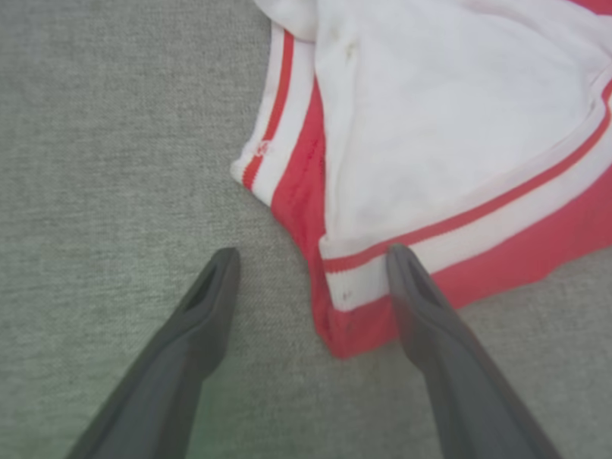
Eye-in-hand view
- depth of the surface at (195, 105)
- 0.128 metres
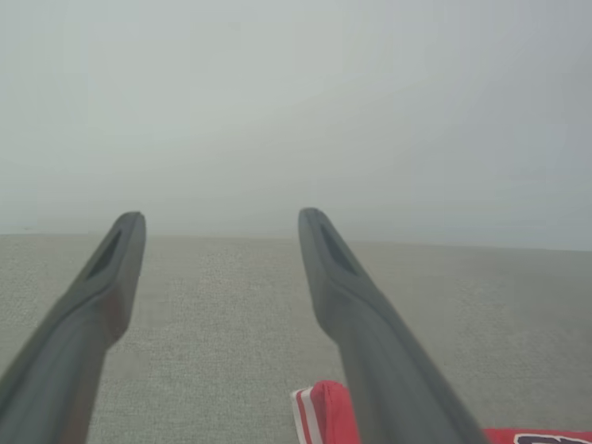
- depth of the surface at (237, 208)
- 0.681 metres
